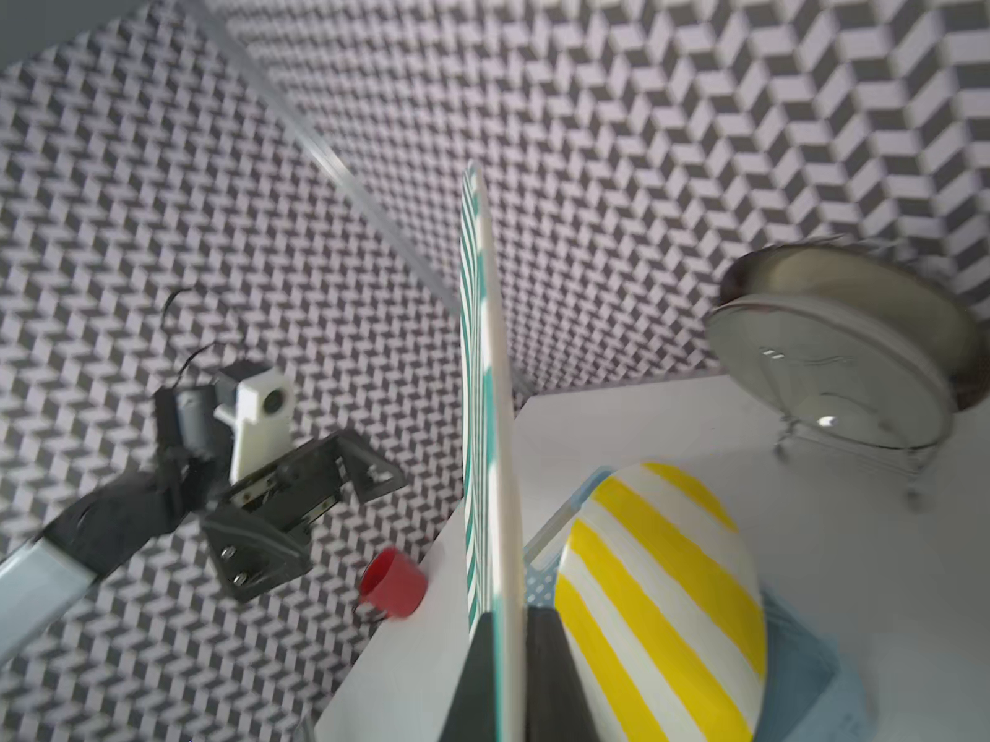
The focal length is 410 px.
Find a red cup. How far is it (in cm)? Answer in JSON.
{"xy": [394, 583], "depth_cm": 66.8}
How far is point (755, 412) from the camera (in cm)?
47.6
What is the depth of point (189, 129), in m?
0.654
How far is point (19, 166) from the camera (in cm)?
55.7
